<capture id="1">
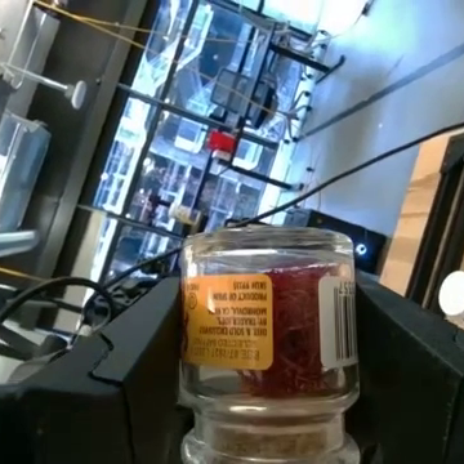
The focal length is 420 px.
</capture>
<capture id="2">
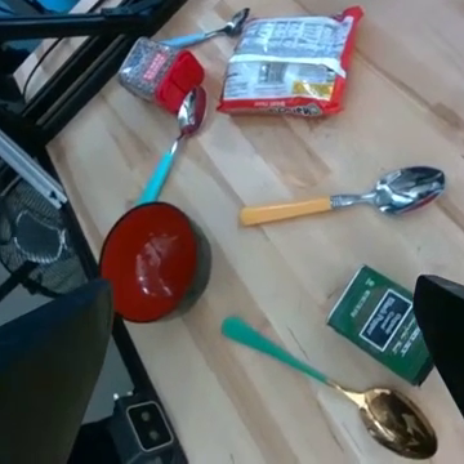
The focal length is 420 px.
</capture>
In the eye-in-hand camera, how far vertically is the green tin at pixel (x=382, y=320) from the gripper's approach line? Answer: down 12.1 cm
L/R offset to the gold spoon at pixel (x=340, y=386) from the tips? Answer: right 7.8 cm
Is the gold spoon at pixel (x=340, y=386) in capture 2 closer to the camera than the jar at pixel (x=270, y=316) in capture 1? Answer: no
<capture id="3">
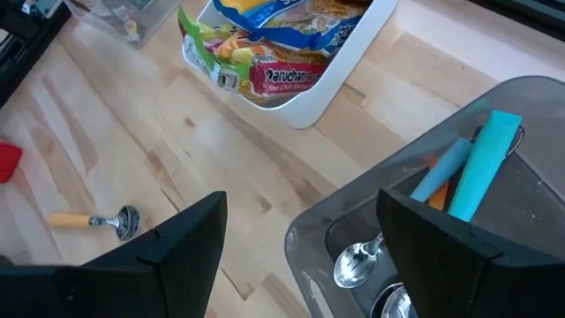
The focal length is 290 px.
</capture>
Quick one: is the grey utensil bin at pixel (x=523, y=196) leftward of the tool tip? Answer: no
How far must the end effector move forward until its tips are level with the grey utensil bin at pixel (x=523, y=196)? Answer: 10.0 cm
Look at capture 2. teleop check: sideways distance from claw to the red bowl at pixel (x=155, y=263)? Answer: left 9.0 cm
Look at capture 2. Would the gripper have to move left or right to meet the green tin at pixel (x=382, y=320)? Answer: right
